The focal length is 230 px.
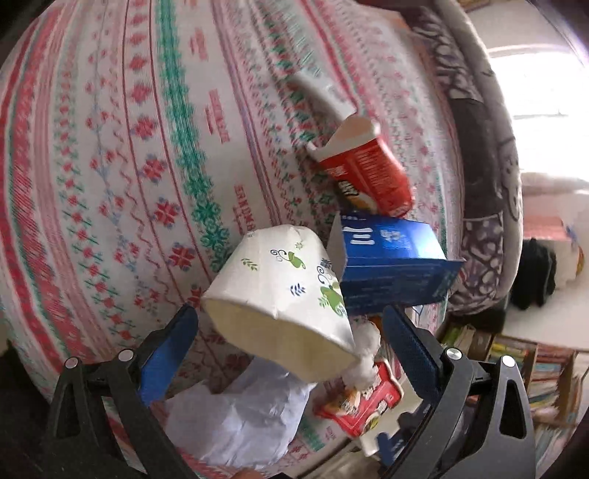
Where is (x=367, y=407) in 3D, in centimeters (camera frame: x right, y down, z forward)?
(7.7, 16.4, 17.4)

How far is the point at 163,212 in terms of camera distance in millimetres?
123

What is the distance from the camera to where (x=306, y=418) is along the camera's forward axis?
0.656 ft

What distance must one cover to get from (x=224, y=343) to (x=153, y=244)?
3.31 inches

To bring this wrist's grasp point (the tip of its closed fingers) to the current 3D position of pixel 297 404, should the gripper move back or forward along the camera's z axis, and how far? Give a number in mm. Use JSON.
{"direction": "back", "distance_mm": 18}

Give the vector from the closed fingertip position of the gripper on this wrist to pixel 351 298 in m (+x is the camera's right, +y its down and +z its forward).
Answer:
(0.046, 0.006, 0.030)

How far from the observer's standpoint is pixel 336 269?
153mm

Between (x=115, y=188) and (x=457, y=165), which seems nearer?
(x=115, y=188)

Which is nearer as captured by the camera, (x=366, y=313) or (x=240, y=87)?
(x=240, y=87)

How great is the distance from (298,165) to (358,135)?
0.056m

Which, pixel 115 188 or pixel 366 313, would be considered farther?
pixel 366 313

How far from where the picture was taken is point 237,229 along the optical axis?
5.88 inches

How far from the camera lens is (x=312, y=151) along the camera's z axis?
157 mm

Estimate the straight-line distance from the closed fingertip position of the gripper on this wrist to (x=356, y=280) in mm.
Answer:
53

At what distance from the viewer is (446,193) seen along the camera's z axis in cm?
31.6

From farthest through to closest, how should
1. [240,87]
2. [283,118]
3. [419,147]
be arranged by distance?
[419,147] > [283,118] > [240,87]

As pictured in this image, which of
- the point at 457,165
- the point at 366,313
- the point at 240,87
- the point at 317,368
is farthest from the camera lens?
the point at 457,165

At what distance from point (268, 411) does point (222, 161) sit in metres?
0.158

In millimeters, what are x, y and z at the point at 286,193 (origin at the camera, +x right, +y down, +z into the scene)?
(-2, -38, 166)

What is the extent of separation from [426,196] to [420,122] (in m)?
0.111

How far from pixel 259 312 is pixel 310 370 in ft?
0.159

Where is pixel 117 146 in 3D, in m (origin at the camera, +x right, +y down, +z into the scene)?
(-0.108, -0.061, 0.101)

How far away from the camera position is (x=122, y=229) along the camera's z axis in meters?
0.109

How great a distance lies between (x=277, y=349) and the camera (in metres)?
0.096

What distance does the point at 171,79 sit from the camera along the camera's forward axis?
110 millimetres

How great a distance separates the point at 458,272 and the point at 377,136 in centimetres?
15.7

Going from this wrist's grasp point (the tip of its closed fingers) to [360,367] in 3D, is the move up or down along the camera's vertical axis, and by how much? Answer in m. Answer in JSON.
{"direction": "down", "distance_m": 0.079}
